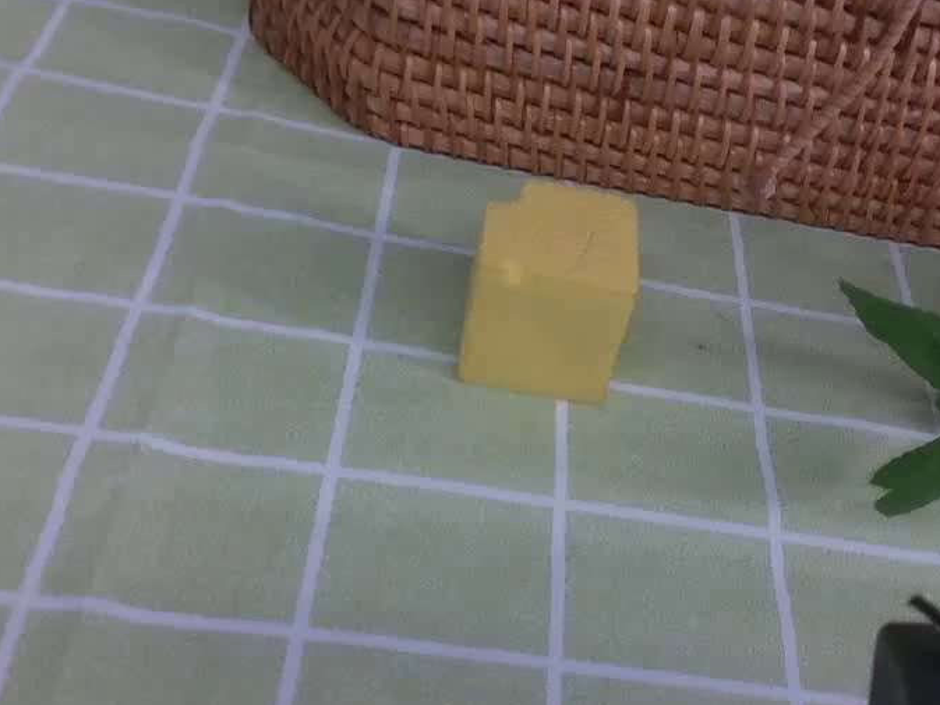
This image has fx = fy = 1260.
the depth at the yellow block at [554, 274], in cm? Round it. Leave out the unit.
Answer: 26
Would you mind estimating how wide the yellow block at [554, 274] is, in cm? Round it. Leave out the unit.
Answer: 3
